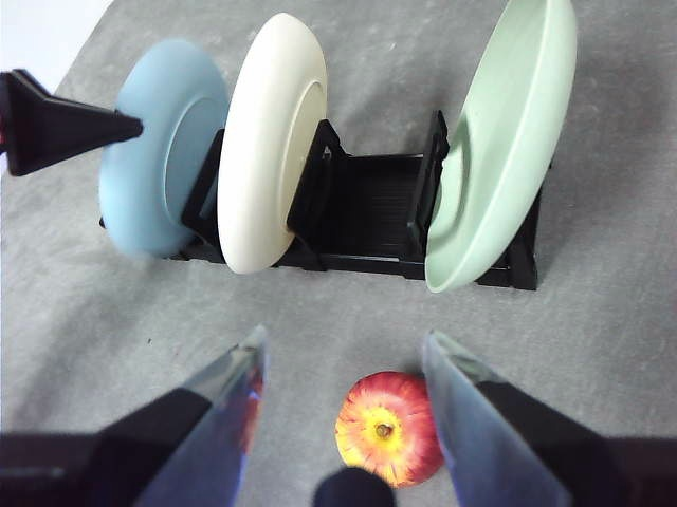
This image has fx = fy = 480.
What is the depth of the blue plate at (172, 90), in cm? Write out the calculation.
Actual size ~ 18.4 cm
Edges: (130, 255), (190, 43)
Apparent size = sqrt((190 - 130)**2 + (255 - 43)**2) = 220 px
Distance from the camera = focal length * actual size / apparent size = 480 * 18.4 / 220 = 40.1 cm
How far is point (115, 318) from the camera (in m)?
0.52
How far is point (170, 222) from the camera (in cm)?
41.1
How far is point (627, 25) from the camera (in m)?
0.41
